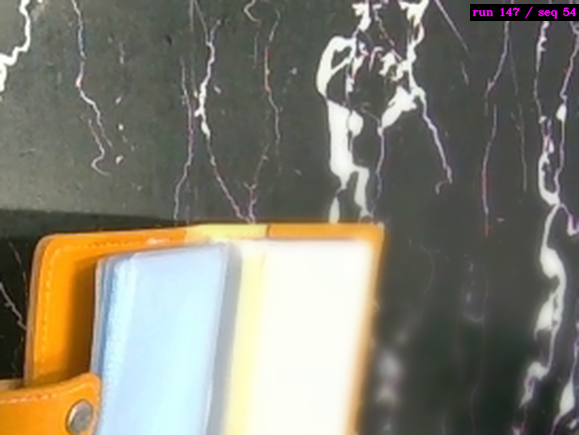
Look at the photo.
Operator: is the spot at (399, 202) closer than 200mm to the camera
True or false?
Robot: False.
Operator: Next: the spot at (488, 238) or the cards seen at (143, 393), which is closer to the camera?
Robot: The cards seen at (143, 393).
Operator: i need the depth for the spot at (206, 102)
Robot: 262mm.
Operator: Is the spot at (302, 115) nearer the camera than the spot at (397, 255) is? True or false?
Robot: True.
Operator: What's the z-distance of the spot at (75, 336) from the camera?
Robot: 213mm.
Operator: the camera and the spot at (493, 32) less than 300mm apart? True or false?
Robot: False.
